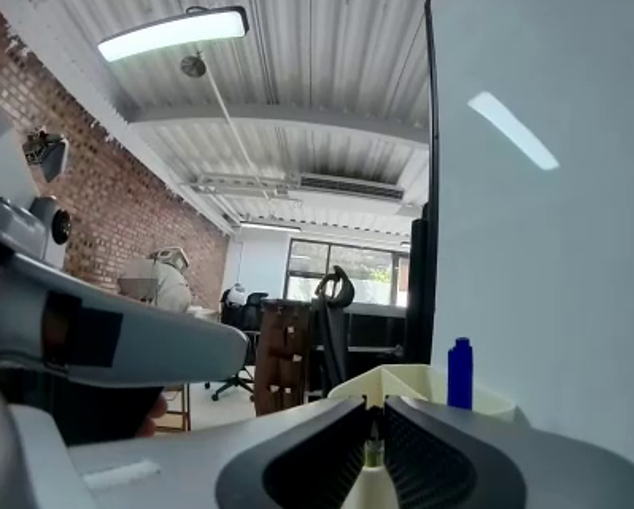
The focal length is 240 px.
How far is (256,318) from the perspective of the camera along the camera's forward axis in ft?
9.287

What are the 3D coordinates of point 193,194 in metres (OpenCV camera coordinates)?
(-2.008, -0.963, 3.870)

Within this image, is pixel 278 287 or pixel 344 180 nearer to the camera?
pixel 344 180

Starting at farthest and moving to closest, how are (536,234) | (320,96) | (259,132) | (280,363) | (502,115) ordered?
1. (259,132)
2. (320,96)
3. (280,363)
4. (502,115)
5. (536,234)

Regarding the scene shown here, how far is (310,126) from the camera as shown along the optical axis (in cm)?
226.6

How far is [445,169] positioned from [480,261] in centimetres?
13.3

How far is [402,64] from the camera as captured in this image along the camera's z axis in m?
1.569

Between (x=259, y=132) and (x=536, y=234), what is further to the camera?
(x=259, y=132)

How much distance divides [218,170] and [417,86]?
3.031 meters

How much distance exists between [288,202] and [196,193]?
149.4 cm

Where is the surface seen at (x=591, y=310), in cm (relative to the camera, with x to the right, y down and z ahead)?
(13.3, 2.5, 6.7)

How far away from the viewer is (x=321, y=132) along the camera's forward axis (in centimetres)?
259.2

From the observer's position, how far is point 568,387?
0.227ft

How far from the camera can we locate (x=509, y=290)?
0.426 ft

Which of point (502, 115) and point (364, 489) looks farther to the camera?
point (502, 115)

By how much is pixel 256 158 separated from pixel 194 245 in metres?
1.953

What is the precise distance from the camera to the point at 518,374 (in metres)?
0.105

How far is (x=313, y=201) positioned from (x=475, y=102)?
3.288m

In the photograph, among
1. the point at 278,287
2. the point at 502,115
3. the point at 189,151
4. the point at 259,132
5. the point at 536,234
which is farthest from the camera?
the point at 278,287

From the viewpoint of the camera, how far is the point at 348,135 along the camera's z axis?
8.387 ft

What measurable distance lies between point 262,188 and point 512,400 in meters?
3.743

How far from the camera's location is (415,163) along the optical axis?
2.728 meters

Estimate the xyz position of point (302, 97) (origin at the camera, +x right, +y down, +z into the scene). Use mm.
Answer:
(-192, -1468, 2146)
